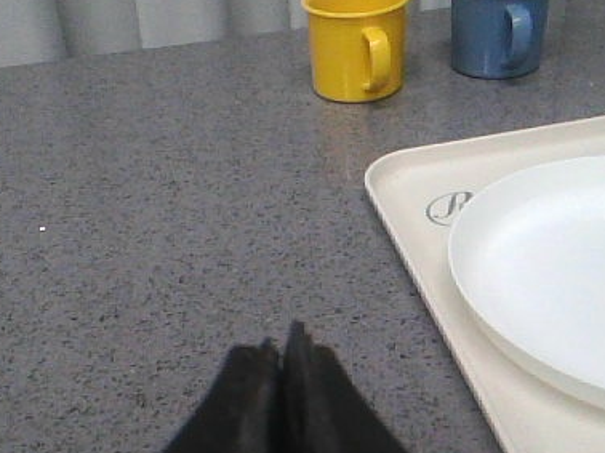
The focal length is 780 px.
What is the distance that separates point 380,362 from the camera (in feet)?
1.12

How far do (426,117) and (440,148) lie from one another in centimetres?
7.2

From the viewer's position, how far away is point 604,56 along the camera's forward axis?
2.003ft

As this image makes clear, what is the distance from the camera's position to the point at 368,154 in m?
0.50

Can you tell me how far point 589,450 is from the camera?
11.52 inches

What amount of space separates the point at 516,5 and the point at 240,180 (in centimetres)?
23.3

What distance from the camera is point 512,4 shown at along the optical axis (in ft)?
1.81

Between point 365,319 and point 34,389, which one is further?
point 365,319

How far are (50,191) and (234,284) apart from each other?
16.4 cm

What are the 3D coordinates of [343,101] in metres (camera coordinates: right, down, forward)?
(0.030, -0.091, 0.572)

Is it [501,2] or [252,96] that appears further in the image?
[252,96]

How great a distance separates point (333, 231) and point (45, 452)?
18.9 cm

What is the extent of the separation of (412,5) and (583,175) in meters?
0.36

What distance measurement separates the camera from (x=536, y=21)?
0.56 metres

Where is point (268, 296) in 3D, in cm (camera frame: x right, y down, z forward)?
(-1.7, 3.5, 38.4)

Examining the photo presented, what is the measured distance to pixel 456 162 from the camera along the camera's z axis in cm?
47.9

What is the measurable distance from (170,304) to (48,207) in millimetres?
136

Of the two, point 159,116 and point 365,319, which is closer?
point 365,319

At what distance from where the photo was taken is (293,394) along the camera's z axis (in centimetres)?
10.6

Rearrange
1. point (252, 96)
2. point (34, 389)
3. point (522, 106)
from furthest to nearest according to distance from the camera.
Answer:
point (252, 96) → point (522, 106) → point (34, 389)

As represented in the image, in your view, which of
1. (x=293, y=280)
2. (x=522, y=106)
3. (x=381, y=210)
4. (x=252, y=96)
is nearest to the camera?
(x=293, y=280)

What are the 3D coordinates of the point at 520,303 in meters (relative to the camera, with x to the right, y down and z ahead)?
(0.100, 0.035, 0.364)

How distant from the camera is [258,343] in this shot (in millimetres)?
353
